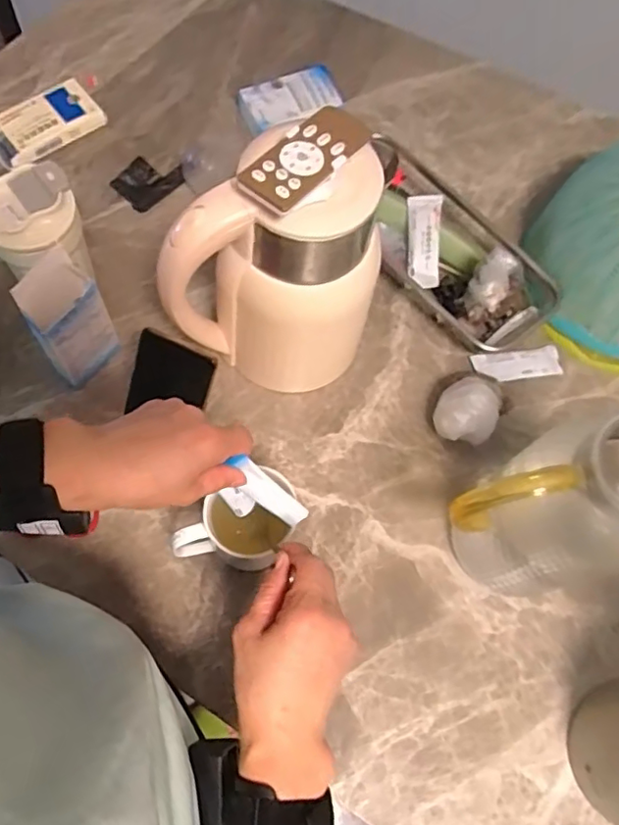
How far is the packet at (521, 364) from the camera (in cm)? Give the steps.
Edge pixels: (474, 371), (560, 359)
Actual span ≈ 9.6 cm
Span in the image = √((560 - 474)² + (371 - 359)²) = 87 px
Focal length ≈ 580 px
Distance from the camera = focal length × actual span / span in the image = 580 × 9.6 / 87 = 64.0 cm
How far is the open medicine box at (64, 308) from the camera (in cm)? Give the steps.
Edge pixels: (35, 264), (101, 368)
Actual span ≈ 12.4 cm
Span in the image = √((101 - 35)² + (368 - 264)²) = 123 px
Distance from the camera = focal length × actual span / span in the image = 580 × 12.4 / 123 = 58.5 cm
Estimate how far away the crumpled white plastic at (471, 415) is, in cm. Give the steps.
Edge pixels: (474, 375), (474, 446)
Actual span ≈ 7.3 cm
Span in the image = 446 - 375 = 71 px
Distance from the camera = focal length × actual span / span in the image = 580 × 7.3 / 71 = 59.6 cm
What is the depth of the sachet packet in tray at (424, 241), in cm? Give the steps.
Edge pixels: (424, 195), (424, 290)
Actual span ≈ 10.4 cm
Span in the image = 290 - 195 = 95 px
Distance from the camera = focal length × actual span / span in the image = 580 × 10.4 / 95 = 63.5 cm
